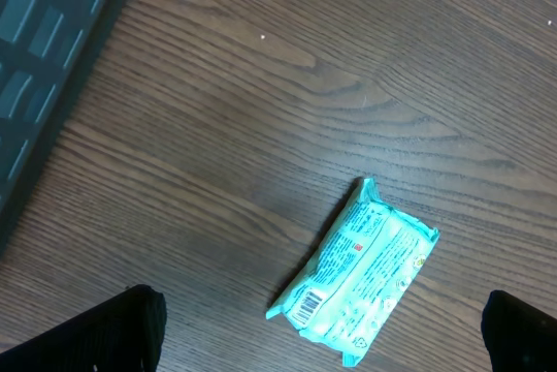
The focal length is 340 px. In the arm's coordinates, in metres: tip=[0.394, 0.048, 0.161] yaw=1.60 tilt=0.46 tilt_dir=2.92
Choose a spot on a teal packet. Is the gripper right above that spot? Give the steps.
Teal packet: pixel (336, 303)
Where the gripper would land: (292, 228)
Offset right in the image ≈ 0.031 m
Offset up in the image ≈ -0.053 m
Image right, in the arm's axes = (cos(yaw), sin(yaw)) = (cos(1.60), sin(1.60)) = (-0.029, 1.000)
Image up, in the arm's axes = (-sin(yaw), cos(yaw)) = (-1.000, -0.029)
Move = offset right * image right + offset up * image up = 0.031 * (-0.029, 1.000) + (-0.053) * (-1.000, -0.029) = (0.052, 0.033) m
Target = tip + move = (0.394, 0.048) + (0.052, 0.033) = (0.446, 0.081) m
Length of the move = sqrt(0.052^2 + 0.033^2) = 0.062 m
Lined up (within 0.02 m)? 0.062 >= 0.02, so no
